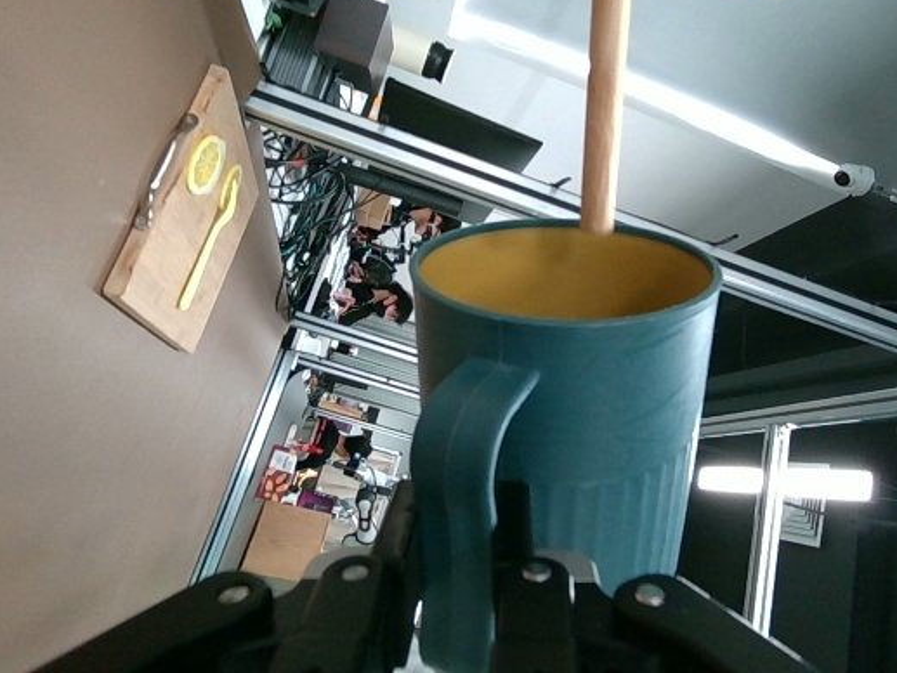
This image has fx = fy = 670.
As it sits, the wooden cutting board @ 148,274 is 2 centimetres tall.
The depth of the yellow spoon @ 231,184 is 76 centimetres.
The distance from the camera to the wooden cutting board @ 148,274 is 61 centimetres.
